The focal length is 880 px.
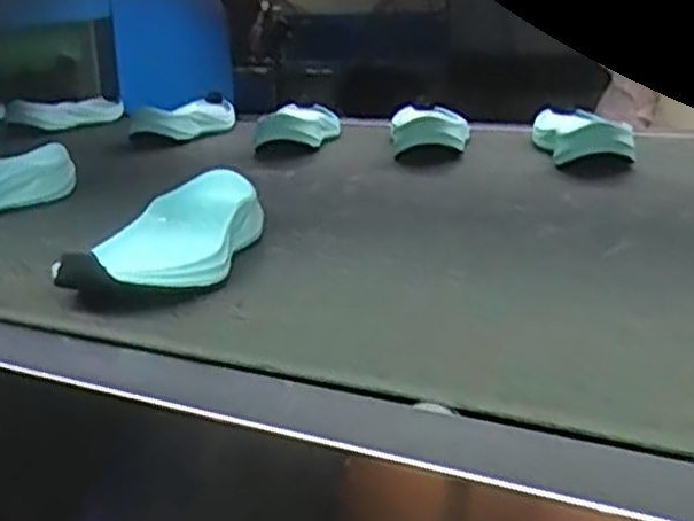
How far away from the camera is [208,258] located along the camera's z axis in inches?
20.24

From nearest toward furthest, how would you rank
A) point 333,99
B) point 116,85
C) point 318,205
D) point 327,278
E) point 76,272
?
point 76,272 → point 327,278 → point 318,205 → point 116,85 → point 333,99

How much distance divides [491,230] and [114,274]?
0.935 ft

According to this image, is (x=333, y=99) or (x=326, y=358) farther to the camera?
(x=333, y=99)

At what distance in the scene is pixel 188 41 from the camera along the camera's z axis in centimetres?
146.7

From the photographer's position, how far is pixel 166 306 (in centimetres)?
48.7

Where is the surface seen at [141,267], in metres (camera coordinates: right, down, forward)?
(-0.114, 0.004, 0.480)

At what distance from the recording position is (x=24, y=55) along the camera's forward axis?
1199 mm

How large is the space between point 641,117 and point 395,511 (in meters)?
0.986

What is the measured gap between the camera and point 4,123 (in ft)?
3.693

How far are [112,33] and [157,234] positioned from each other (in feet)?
2.797

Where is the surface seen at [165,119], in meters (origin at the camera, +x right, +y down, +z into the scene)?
(-0.214, -0.166, 1.025)

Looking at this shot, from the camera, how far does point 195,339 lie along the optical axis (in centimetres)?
44.5

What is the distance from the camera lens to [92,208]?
30.30 inches

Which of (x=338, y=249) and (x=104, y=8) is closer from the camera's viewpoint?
(x=338, y=249)

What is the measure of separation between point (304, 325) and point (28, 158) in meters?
0.371

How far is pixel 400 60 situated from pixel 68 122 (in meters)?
1.179

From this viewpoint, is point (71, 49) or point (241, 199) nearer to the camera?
point (241, 199)

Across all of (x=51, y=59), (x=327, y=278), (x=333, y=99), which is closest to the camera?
(x=327, y=278)

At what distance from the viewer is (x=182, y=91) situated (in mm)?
1533

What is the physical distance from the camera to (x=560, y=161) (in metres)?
0.829

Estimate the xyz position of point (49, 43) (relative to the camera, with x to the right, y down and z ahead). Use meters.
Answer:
(-0.420, -0.307, 1.219)

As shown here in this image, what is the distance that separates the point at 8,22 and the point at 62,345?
31.19 inches
